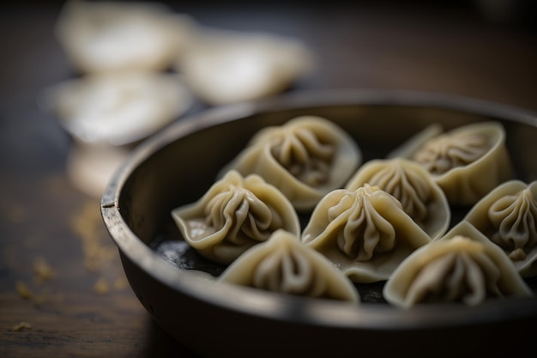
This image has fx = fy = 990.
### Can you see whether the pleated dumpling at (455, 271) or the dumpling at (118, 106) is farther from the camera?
That would be the dumpling.

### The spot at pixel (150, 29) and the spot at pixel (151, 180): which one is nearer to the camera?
The spot at pixel (151, 180) is closest.

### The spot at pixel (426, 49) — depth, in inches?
28.6 inches, roughly.

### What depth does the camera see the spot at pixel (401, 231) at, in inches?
I'd say 16.7 inches.

